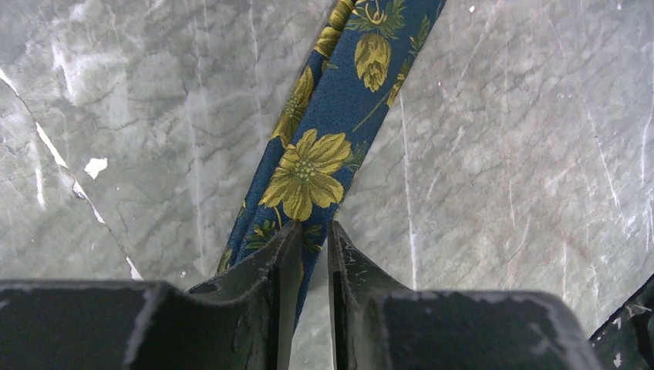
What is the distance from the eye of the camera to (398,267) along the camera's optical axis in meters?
0.18

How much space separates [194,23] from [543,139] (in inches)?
8.36

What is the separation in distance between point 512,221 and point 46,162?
0.24 metres

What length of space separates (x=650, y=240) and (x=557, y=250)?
111mm

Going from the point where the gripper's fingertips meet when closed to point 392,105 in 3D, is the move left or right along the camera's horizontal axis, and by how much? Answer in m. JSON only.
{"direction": "right", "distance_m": 0.040}

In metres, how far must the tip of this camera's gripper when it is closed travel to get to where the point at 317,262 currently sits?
0.02

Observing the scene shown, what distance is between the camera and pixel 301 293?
0.15m

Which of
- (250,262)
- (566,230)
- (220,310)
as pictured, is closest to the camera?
(220,310)

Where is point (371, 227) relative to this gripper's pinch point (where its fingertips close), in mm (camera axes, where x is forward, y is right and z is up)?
(22, 29, -3)

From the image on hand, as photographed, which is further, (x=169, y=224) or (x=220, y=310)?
(x=169, y=224)

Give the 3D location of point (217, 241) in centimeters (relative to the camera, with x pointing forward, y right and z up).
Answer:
(14.4, -4.7, -2.4)

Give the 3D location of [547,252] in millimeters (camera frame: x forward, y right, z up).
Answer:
(223, 150, -44)

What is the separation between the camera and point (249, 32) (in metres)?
0.14

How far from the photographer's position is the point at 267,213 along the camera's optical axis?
0.465ft

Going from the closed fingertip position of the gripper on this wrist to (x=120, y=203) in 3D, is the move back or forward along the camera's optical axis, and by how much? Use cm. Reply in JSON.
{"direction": "back", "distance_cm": 2.0}

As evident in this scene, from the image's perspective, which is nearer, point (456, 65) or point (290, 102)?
point (290, 102)

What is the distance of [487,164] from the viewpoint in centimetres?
19.7

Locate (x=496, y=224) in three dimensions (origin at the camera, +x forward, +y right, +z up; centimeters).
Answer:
(20.3, 10.5, -2.3)

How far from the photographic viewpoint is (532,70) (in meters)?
0.20

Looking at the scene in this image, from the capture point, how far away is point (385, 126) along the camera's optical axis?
0.558 feet

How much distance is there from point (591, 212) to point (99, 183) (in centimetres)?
29.9

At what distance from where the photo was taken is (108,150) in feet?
0.42

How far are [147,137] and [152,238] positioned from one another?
0.134 ft

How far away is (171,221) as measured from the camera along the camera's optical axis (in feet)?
0.45

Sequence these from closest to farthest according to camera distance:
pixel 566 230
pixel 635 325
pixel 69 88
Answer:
pixel 69 88, pixel 566 230, pixel 635 325
